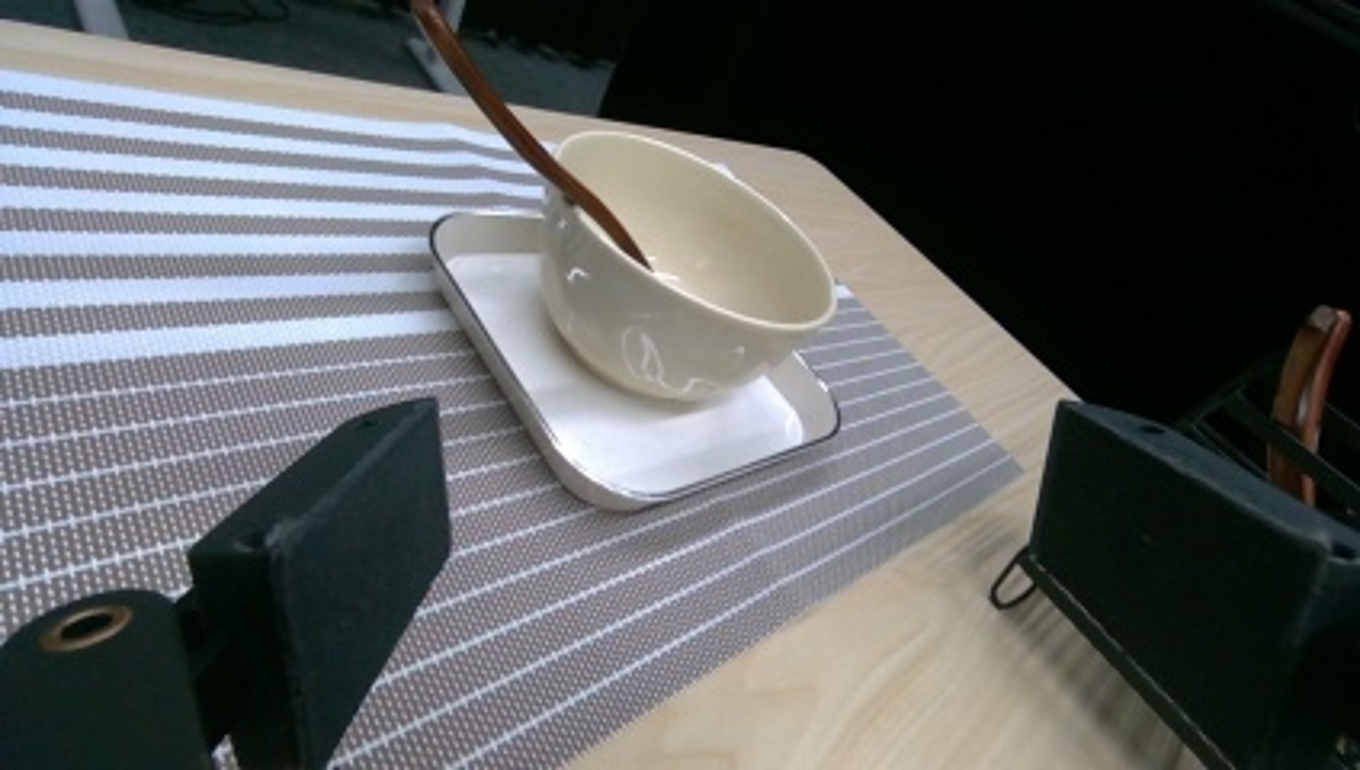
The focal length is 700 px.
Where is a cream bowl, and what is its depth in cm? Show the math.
Location: (681, 328)
Endpoints: (542, 213), (800, 342)
Size in the image = √((800 - 542)² + (342 - 213)²) = 288 px
True size ≈ 10.2 cm
Distance from the camera = focal length · true size / size in the image = 700 · 10.2 / 288 = 24.8 cm
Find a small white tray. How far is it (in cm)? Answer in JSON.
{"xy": [636, 450], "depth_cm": 26.1}
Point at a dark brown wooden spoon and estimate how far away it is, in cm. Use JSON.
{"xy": [441, 36], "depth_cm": 17.2}
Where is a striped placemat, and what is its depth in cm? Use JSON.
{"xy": [222, 312], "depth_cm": 22.2}
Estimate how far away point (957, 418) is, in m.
0.410
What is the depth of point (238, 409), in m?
0.201
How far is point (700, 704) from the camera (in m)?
0.202
